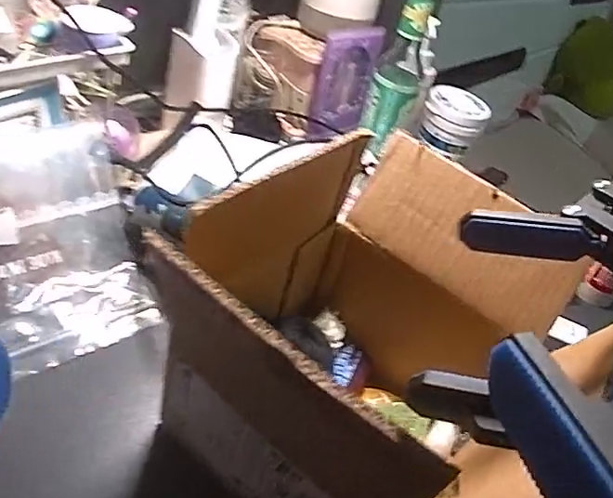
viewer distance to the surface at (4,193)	350mm
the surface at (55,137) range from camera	377mm
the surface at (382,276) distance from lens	362mm
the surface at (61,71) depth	369mm
